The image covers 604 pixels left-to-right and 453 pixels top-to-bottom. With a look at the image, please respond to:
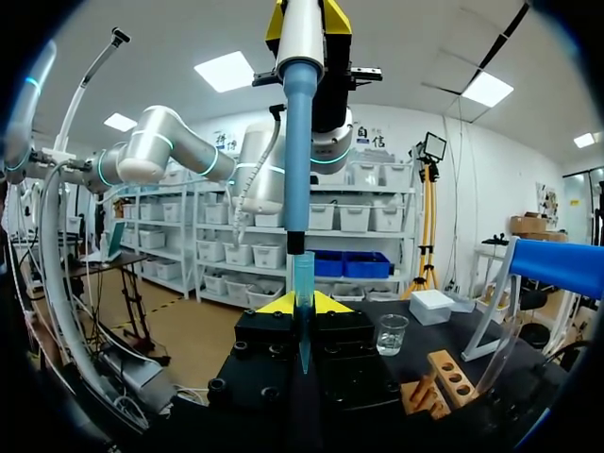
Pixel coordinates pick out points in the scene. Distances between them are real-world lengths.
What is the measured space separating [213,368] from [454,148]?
11.653 ft

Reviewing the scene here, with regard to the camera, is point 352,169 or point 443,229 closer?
point 352,169

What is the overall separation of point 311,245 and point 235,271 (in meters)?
0.986

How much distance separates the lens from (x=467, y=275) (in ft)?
6.659

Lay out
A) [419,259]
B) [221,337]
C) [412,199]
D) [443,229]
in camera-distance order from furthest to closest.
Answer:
[443,229], [412,199], [419,259], [221,337]

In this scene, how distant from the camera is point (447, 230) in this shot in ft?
6.845

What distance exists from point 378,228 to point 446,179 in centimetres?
139.2

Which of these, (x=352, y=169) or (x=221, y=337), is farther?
(x=352, y=169)

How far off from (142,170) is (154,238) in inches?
109.96

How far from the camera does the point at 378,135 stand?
225.3 cm

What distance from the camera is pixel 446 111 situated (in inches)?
78.09

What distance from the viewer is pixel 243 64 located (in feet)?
4.941

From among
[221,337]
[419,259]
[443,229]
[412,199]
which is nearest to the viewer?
[221,337]

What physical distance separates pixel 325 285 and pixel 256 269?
765 mm

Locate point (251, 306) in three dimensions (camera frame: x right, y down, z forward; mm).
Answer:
(-533, 839, 1769)

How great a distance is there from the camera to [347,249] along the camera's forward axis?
7.540 feet

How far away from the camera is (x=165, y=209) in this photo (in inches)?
83.16

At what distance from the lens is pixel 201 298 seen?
2.119 metres

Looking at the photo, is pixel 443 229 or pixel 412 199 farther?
pixel 443 229

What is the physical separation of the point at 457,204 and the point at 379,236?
4.640 ft

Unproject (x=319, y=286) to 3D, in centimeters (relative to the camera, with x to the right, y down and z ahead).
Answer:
(14.6, 72.1, 209.3)

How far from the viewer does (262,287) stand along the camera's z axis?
80.20 inches

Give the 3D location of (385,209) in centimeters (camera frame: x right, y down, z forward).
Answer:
(70.0, -9.2, 165.9)
